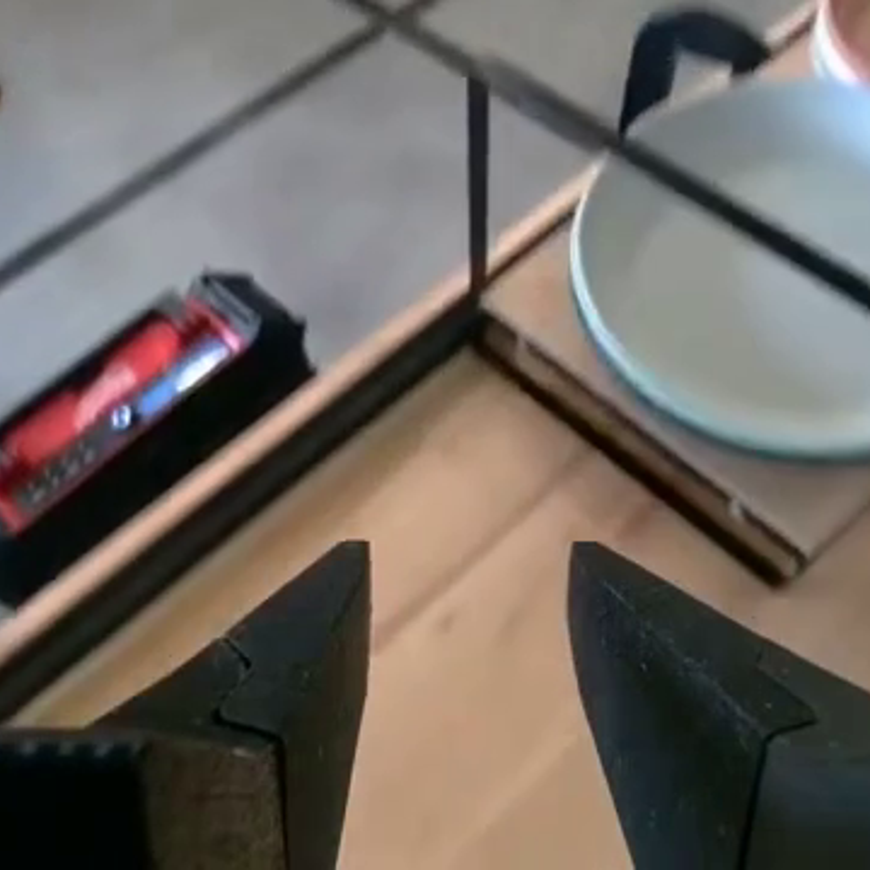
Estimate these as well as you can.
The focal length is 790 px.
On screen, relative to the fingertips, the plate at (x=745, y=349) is higher.
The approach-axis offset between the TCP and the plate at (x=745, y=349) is 27.1 cm.
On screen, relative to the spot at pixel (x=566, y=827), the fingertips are higher.
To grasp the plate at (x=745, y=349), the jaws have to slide right.
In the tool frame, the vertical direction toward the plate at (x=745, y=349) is down.
